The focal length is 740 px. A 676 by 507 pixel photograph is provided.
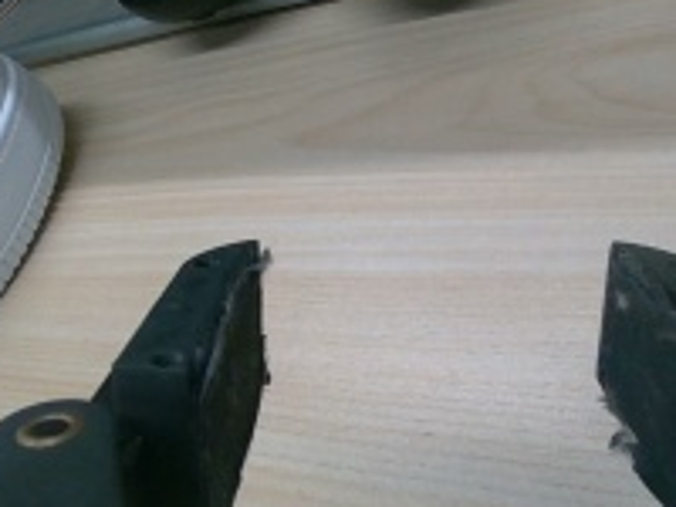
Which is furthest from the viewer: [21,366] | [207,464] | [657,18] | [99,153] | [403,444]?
[99,153]

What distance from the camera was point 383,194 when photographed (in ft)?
0.651

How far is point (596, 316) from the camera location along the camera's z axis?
145 mm

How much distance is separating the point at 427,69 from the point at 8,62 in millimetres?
173

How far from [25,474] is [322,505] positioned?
0.303 feet

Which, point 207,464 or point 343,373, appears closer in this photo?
point 207,464

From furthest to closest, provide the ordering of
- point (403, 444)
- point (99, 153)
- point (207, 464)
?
point (99, 153)
point (403, 444)
point (207, 464)

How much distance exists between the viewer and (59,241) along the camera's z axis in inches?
10.25

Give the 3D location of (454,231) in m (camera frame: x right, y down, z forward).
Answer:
(0.029, -0.005, 0.178)

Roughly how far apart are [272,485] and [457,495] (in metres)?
0.041

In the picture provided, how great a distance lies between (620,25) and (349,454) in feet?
0.458

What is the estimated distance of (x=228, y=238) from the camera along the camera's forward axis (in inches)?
8.57

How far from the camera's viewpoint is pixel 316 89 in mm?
250

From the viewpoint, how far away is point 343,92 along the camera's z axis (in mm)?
242

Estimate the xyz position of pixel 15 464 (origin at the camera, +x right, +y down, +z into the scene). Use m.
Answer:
(-0.027, 0.018, 0.063)

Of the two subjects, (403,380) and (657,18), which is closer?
(403,380)

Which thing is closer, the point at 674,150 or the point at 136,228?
the point at 674,150

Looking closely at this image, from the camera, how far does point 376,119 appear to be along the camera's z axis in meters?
0.223

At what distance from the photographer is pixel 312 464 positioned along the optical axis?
0.502ft

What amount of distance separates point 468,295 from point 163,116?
0.558 feet

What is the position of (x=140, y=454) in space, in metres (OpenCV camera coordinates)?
(-0.019, 0.019, 0.072)

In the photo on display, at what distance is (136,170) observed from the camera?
26.9 cm

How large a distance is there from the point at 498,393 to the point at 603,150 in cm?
6.8
